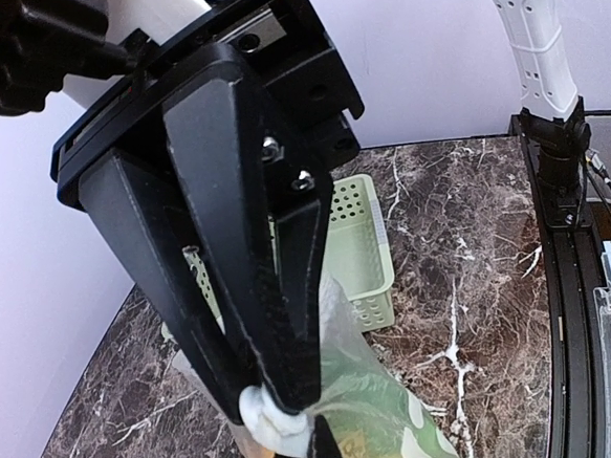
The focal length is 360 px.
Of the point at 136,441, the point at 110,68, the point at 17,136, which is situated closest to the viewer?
the point at 110,68

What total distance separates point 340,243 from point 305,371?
1.497 ft

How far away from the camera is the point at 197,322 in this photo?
7.9 cm

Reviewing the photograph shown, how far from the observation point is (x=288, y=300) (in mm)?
97

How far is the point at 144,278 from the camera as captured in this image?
8.0cm

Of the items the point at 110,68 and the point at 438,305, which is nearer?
the point at 110,68

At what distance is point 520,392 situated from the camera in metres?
0.29

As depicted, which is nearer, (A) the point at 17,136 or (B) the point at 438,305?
(B) the point at 438,305

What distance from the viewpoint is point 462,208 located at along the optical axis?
0.49 m

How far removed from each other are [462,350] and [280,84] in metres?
0.35

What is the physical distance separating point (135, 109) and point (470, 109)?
0.69 m

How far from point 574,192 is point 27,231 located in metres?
0.87

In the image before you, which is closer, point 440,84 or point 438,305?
point 438,305

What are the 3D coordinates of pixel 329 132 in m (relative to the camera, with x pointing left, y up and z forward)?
(-0.008, 0.031, 0.113)

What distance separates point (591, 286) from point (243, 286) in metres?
0.43

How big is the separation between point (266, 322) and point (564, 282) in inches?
16.49

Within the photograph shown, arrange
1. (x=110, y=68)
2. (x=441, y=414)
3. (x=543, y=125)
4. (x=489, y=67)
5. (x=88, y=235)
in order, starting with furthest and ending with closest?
1. (x=88, y=235)
2. (x=489, y=67)
3. (x=543, y=125)
4. (x=441, y=414)
5. (x=110, y=68)

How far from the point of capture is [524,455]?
0.798 ft

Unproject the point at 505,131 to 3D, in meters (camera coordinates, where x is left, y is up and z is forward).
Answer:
(-0.407, 0.200, 0.637)

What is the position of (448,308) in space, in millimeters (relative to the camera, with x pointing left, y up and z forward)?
(-168, -92, 393)

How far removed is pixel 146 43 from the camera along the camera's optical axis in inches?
3.32

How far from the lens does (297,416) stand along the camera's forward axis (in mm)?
76

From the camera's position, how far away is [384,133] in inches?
29.22
